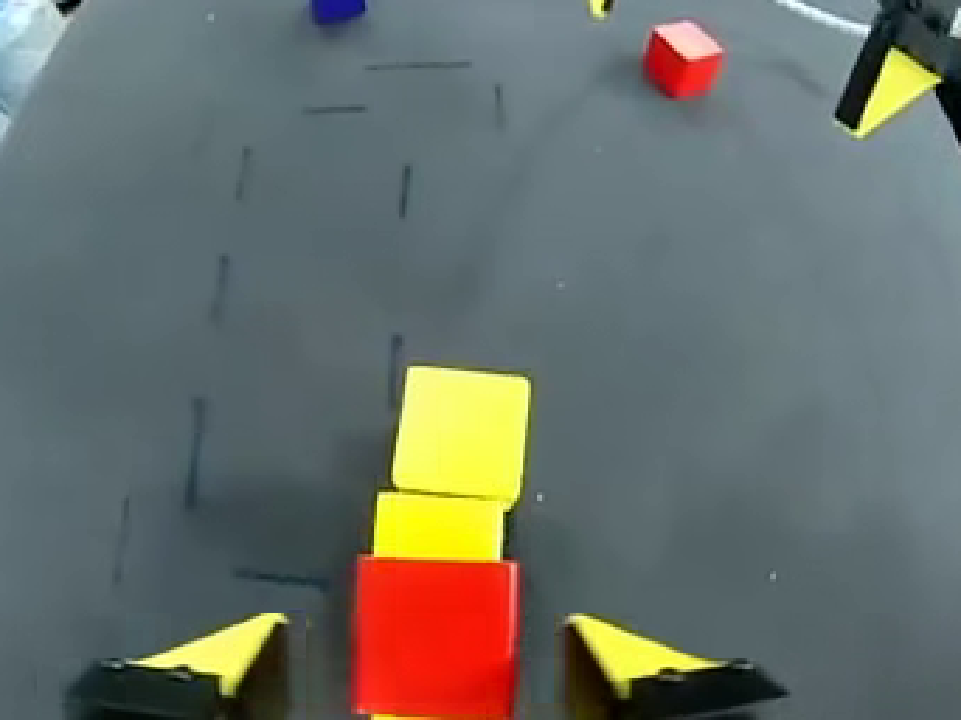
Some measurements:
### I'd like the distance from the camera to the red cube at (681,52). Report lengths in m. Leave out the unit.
0.25

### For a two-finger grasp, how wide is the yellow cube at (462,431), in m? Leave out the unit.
0.03

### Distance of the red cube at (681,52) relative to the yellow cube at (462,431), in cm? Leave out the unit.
25

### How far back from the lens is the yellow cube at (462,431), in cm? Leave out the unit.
14

